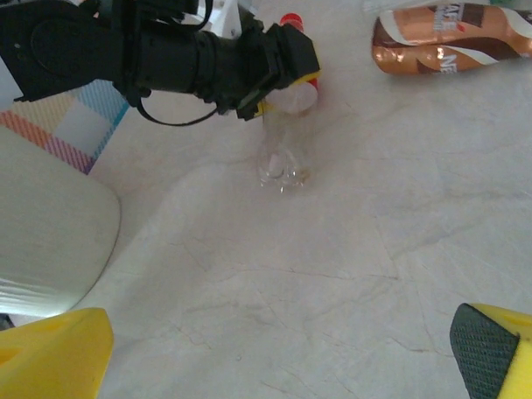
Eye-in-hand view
Question: quick one: gripper goes right, does it move toward the brown-label bottle?
Answer: Yes

Question: Would advancing the gripper 410mm along its pointing direction leave the fingertips short of the point level with the brown-label bottle?
Answer: No

